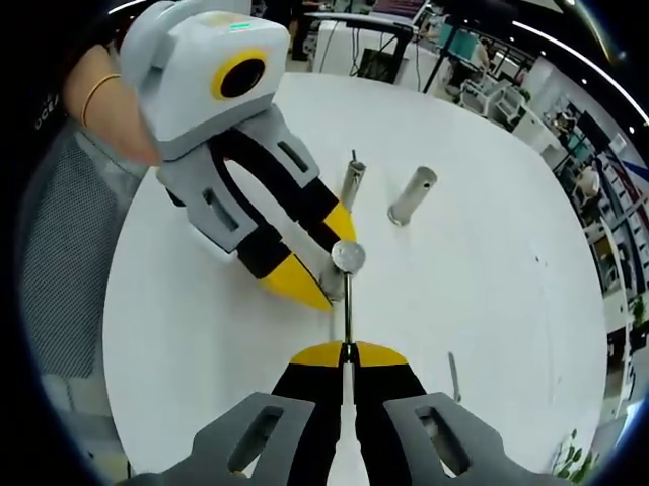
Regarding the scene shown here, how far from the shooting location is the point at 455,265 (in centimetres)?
20.3

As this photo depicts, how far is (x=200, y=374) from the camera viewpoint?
120 millimetres

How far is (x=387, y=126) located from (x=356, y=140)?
0.082m

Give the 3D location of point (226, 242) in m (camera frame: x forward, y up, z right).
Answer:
(0.096, 0.002, -0.055)

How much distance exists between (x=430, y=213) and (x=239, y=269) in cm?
20.6

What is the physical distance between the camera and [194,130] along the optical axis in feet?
0.227

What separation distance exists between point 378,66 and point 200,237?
2.310 meters

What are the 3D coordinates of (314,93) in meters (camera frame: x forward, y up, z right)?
(0.319, 0.282, -0.043)

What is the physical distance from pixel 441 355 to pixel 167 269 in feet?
0.851

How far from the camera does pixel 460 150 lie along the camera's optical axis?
12.55 inches

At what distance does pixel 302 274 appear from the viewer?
11.4cm

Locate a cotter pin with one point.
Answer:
(347, 305)

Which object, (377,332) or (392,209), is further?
(392,209)

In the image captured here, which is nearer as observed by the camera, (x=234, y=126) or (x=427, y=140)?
(x=234, y=126)

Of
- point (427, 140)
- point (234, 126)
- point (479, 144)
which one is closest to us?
point (234, 126)

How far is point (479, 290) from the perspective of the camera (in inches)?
7.68

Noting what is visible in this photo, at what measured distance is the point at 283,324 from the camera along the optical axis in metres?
0.153

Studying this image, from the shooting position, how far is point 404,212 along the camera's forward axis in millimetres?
197
